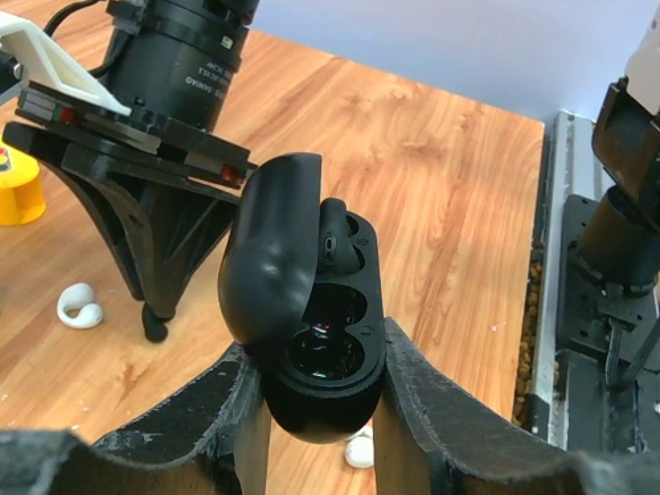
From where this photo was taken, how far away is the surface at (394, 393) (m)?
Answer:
0.094 meters
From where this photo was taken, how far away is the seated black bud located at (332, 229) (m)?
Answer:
0.131 meters
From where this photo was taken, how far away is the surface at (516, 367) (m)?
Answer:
0.359 meters
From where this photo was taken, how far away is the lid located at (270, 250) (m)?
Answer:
0.102 meters
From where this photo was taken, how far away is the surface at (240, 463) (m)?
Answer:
0.032 meters
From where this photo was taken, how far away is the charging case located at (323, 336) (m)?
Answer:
0.115 meters
